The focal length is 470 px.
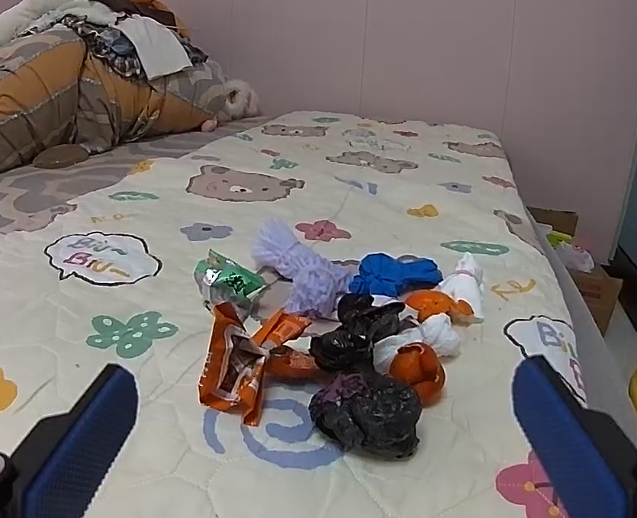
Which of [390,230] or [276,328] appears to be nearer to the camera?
[276,328]

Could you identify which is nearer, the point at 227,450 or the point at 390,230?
the point at 227,450

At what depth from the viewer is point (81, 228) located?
667 mm

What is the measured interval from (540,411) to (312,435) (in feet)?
0.828

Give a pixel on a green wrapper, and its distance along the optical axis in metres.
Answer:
(229, 283), 0.474 metres

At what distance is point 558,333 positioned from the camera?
1.513ft

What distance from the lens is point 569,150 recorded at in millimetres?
1719

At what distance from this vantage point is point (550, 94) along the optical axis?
1.650 m

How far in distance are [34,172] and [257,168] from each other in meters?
0.621

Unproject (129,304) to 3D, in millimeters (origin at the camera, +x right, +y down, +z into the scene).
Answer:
(-209, 52, 488)

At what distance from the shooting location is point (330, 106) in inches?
75.30

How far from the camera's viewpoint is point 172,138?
4.938 feet

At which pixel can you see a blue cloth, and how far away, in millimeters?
[394,274], 536 millimeters

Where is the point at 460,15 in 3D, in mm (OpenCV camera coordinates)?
(565, -961, 1621)

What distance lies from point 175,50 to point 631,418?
157.3 centimetres

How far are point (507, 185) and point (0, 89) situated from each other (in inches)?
53.56

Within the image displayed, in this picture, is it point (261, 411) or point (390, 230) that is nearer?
point (261, 411)

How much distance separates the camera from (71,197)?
0.888m

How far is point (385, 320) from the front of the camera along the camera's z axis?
1.335 ft
